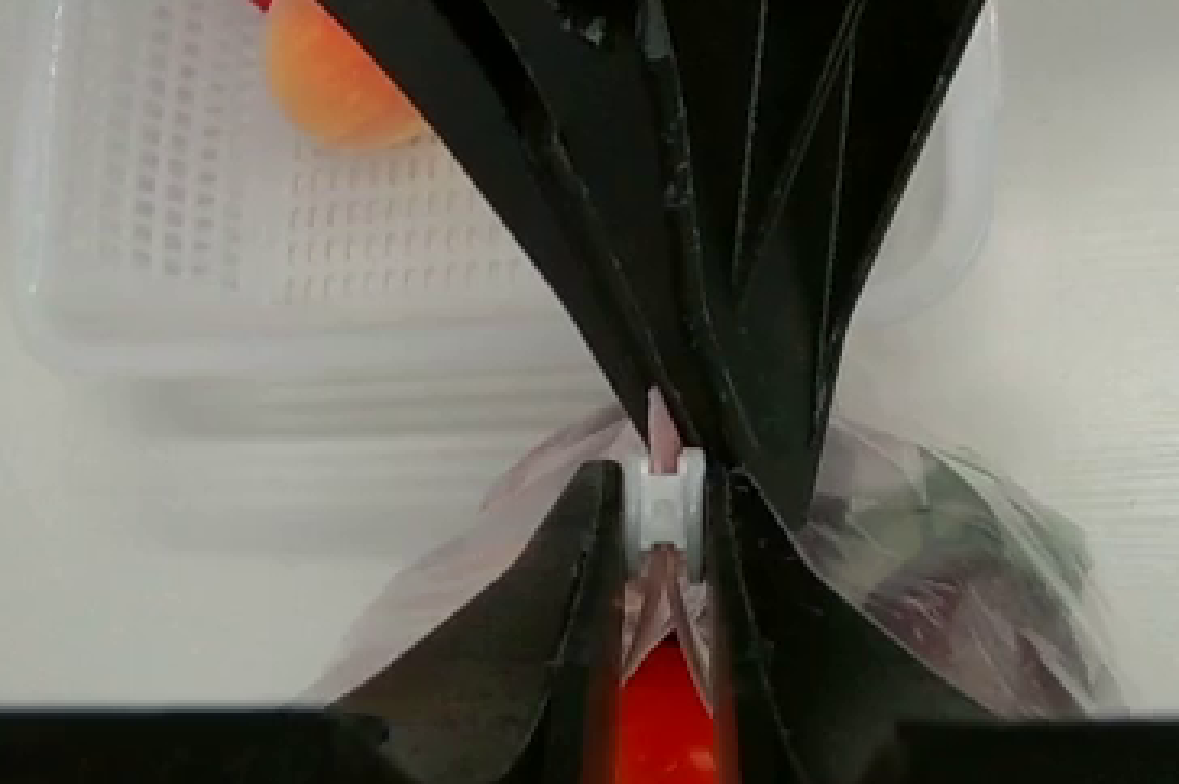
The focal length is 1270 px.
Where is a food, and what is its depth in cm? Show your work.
Location: (338, 95)
Edge pixels: (269, 26), (391, 148)
Span in the image = sqrt((391 - 269)**2 + (148 - 26)**2) = 173 px
Actual span ~ 6.3 cm
Depth = focal length * actual span / span in the image = 1270 * 6.3 / 173 = 46.2 cm
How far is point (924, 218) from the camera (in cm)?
35.6
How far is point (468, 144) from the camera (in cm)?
13.5
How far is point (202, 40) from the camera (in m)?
0.537
